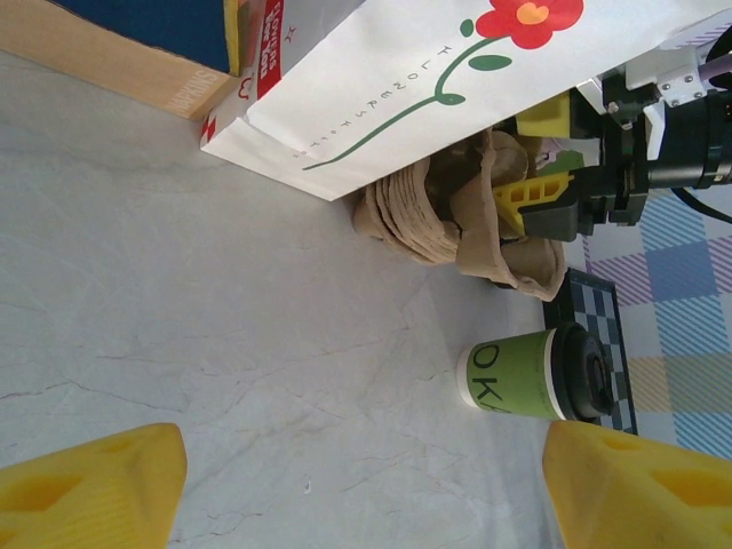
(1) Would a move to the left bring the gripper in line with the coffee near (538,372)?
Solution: Nope
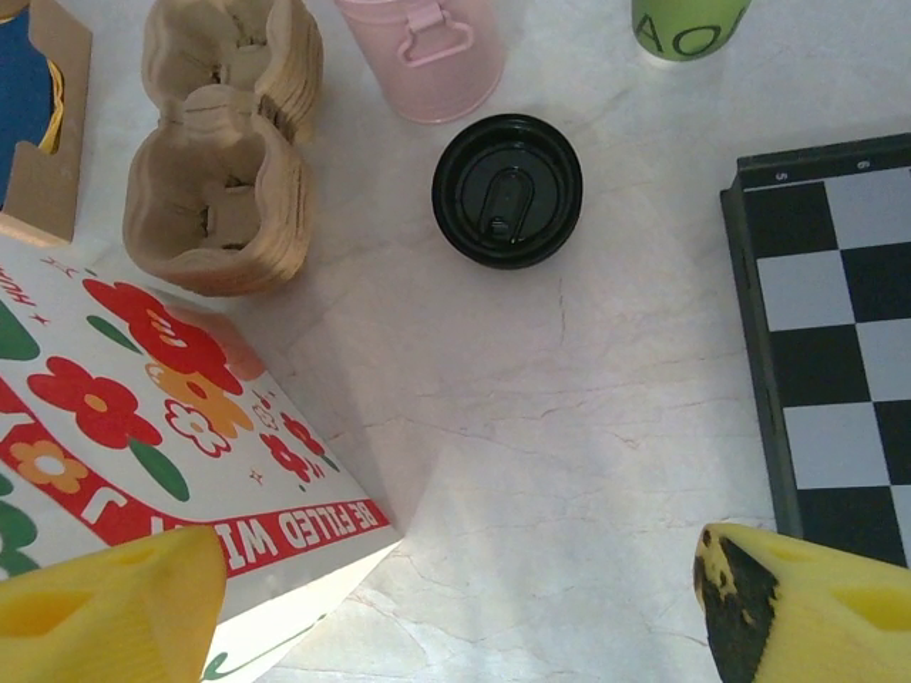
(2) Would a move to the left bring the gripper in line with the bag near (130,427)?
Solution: Yep
